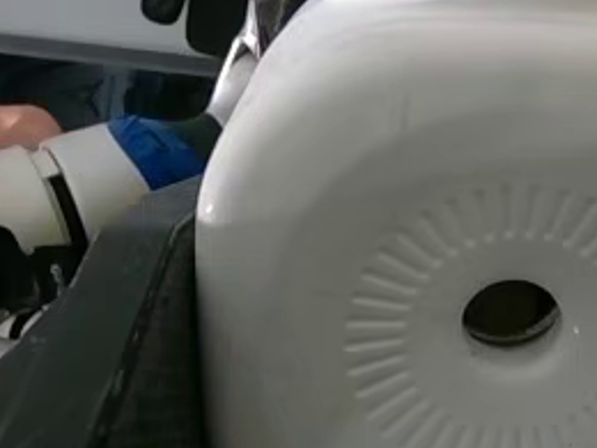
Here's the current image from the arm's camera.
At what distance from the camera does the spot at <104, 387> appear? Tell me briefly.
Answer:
Along the camera's viewing axis, the spot at <104, 387> is 66 millimeters out.
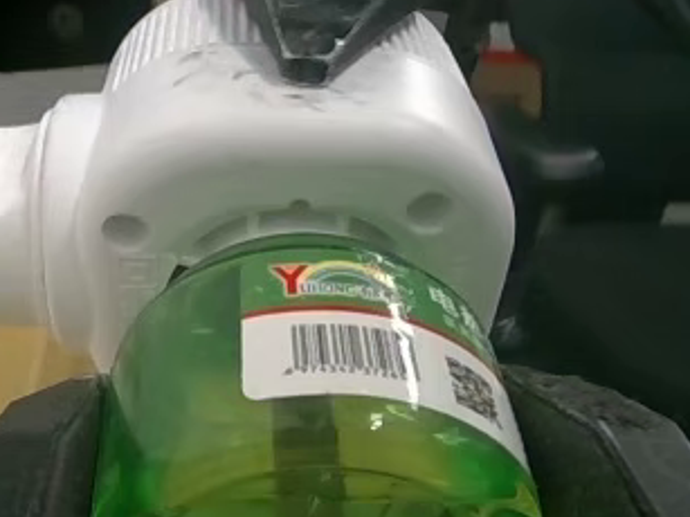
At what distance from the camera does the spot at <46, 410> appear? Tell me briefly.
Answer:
Along the camera's viewing axis, the spot at <46, 410> is 82 millimeters out.
